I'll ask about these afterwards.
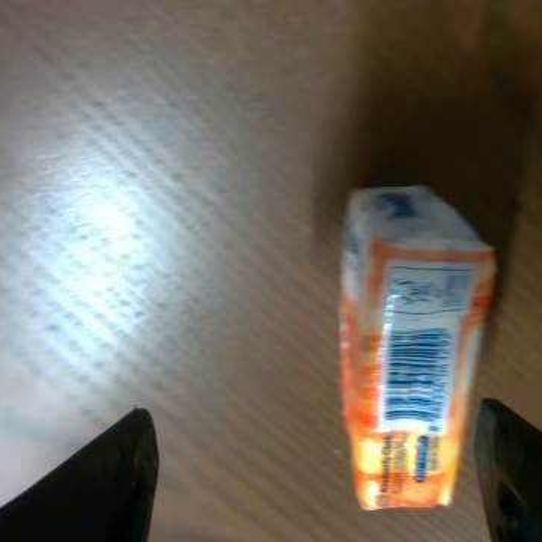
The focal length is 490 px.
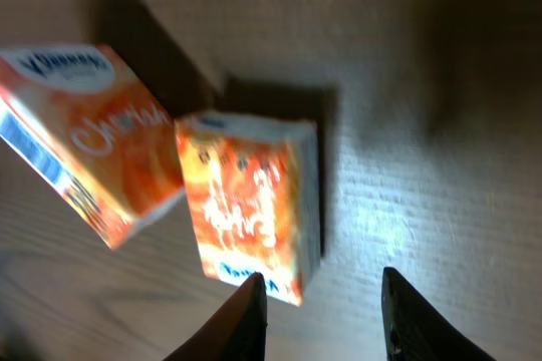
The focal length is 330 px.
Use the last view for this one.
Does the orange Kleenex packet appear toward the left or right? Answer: left
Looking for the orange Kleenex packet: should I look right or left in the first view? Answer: right
